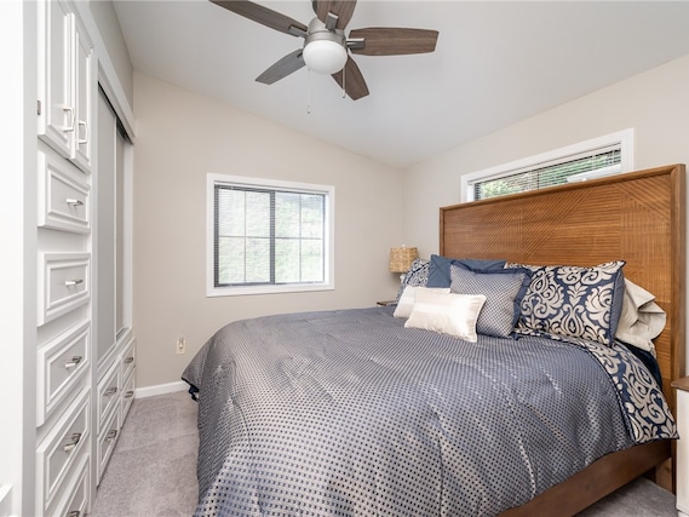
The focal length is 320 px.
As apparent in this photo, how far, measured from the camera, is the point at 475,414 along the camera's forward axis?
110cm

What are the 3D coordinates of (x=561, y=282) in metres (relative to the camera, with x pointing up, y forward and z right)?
(-0.14, 1.91, 1.28)

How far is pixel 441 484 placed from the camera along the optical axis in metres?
0.98

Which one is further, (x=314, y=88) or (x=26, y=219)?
(x=314, y=88)

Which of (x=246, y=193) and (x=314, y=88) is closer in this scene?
(x=314, y=88)

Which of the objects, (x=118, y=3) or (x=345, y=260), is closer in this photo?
(x=118, y=3)

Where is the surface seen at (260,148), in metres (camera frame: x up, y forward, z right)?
(1.15, 3.35, -0.87)

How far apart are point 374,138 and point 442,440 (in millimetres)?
3013

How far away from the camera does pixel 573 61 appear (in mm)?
1937

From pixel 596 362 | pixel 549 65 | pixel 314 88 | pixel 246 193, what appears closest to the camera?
pixel 596 362

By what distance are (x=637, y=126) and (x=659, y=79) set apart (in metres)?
0.25

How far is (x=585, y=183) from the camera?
6.87ft

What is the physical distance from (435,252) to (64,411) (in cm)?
312

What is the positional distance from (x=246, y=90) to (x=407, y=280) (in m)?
2.24

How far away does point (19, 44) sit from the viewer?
34.9 inches

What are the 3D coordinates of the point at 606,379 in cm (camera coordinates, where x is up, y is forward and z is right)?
(-55, 146, 118)

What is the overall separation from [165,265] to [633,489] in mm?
3606

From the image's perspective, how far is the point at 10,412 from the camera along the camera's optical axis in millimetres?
872

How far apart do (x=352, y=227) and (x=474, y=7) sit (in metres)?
2.38

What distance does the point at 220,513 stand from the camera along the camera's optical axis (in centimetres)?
79

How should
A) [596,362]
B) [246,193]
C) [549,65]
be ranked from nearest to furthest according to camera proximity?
1. [596,362]
2. [549,65]
3. [246,193]

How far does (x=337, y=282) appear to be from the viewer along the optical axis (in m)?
3.75

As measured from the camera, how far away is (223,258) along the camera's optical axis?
329 cm
